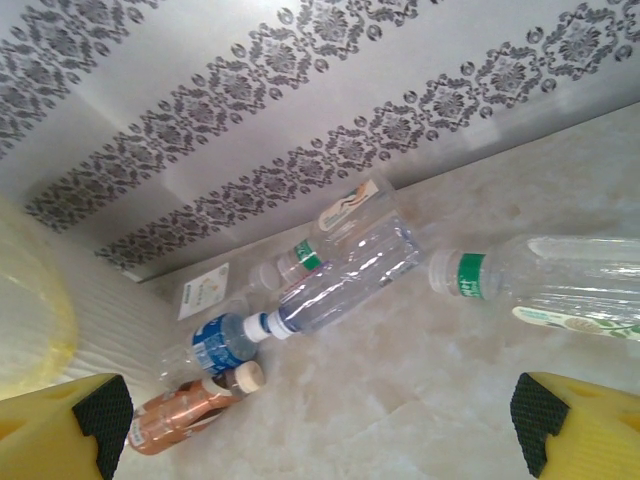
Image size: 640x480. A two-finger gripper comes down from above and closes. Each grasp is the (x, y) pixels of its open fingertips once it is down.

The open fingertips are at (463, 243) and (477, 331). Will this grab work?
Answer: Yes

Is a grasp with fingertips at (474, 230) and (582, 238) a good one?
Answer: No

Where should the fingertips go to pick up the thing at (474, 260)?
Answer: [[421, 281], [523, 278]]

